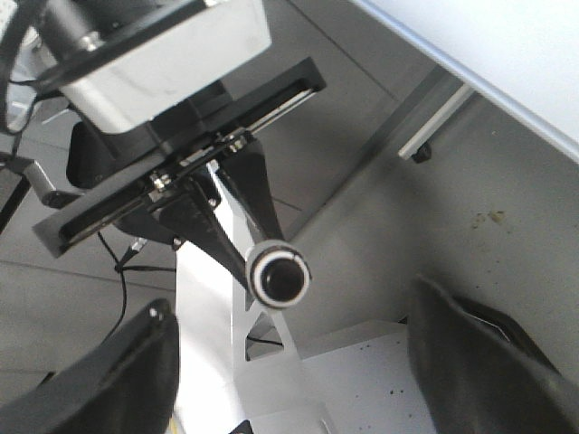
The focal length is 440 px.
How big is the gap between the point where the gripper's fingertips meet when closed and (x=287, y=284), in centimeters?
3.9

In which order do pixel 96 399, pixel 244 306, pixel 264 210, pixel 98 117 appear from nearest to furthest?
pixel 96 399 < pixel 98 117 < pixel 264 210 < pixel 244 306

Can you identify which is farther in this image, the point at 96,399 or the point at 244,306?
the point at 244,306

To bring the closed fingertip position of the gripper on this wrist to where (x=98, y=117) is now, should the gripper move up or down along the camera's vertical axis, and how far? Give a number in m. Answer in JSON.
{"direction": "up", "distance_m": 0.061}

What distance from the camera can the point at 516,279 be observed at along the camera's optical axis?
93.8cm

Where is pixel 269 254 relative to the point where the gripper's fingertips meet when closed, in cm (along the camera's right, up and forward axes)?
(-0.9, 1.5, 4.1)

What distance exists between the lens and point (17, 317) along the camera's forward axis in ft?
3.690

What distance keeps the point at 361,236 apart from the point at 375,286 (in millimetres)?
143

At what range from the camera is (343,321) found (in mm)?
1189

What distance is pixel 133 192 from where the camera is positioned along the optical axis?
0.215m

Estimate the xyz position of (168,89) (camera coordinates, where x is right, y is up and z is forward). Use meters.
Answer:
(-0.040, 0.039, 0.150)

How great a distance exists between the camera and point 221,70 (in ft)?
0.512

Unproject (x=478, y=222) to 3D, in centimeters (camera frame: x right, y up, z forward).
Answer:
(43.7, -3.7, 102.2)

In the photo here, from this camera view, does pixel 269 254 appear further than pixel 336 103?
No

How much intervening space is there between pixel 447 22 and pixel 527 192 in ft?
2.182

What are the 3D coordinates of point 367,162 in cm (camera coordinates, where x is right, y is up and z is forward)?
(23.0, 12.5, 126.2)

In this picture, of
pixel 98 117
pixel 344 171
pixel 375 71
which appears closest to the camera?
pixel 98 117

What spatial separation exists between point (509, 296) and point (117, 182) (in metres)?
0.933

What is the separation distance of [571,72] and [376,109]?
2.763ft

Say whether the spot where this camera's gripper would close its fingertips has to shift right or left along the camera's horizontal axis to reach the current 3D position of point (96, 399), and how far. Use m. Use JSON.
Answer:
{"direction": "left", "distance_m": 0.033}

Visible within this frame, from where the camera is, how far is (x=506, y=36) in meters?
0.368

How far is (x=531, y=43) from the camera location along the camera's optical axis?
0.348m

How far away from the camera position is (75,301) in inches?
46.11

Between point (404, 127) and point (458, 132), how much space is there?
0.143m

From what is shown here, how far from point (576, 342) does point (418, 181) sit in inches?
19.27

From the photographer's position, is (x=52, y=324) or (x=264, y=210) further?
(x=52, y=324)

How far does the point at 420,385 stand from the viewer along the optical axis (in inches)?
4.28
